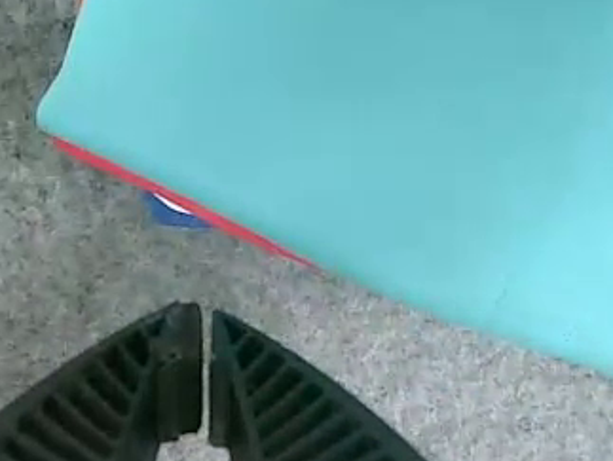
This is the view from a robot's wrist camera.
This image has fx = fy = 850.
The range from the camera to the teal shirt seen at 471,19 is 16.3 cm.
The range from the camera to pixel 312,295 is 26.2 cm.
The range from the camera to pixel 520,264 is 17.6 cm.
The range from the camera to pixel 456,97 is 16.7 cm.
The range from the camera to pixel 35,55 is 22.8 cm.
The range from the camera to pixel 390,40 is 16.6 cm.
